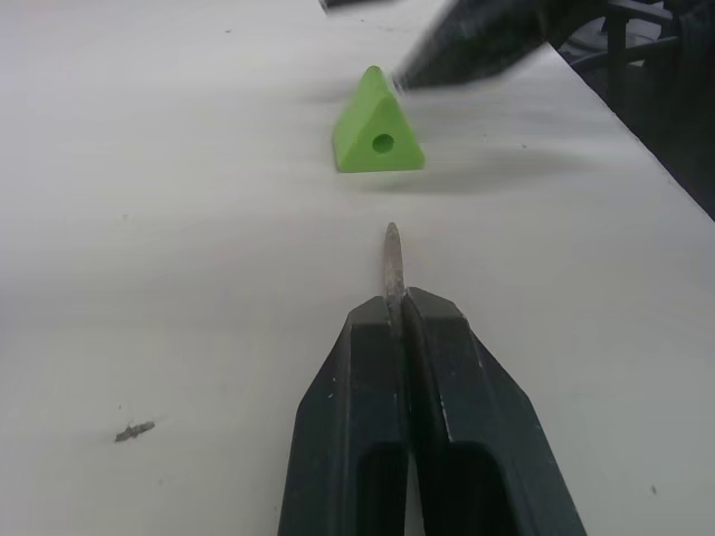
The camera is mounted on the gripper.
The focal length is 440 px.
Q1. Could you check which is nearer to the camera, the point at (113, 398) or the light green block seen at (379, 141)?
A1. the point at (113, 398)

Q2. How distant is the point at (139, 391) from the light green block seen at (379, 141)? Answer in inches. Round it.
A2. approx. 4 in

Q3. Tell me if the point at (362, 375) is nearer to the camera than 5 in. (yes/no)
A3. yes

